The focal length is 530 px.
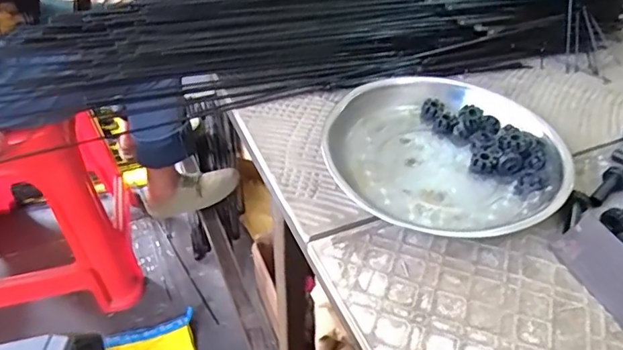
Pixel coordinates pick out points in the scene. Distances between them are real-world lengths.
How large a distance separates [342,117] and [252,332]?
0.724 m

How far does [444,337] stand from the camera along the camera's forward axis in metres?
0.317

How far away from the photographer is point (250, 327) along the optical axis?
3.492 ft

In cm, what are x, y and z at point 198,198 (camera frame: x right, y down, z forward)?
(-27.5, 5.8, 128.9)

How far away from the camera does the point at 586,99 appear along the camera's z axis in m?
0.521

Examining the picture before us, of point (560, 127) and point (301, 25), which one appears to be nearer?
point (560, 127)

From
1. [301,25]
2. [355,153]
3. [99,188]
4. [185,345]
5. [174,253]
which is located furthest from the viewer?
[99,188]

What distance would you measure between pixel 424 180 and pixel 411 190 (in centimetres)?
1.7

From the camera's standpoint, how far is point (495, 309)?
332 mm

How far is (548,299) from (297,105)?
269mm

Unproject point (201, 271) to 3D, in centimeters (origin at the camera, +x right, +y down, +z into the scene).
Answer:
(-27.4, 24.1, 131.8)

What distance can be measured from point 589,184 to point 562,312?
0.139 meters

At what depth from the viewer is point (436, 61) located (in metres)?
0.540

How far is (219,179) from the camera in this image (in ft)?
4.298

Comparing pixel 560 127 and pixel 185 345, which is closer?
pixel 560 127

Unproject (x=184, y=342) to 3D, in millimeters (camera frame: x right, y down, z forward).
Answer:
(-286, 380, 1198)

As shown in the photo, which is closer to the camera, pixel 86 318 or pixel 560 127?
pixel 560 127

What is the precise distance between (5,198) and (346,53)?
1293 mm

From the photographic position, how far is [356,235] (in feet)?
1.239

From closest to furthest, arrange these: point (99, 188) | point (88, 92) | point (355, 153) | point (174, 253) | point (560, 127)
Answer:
point (355, 153) < point (560, 127) < point (88, 92) < point (174, 253) < point (99, 188)

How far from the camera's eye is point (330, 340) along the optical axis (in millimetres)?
833

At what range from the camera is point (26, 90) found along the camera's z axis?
3.005ft

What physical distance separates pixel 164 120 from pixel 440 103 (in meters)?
0.768
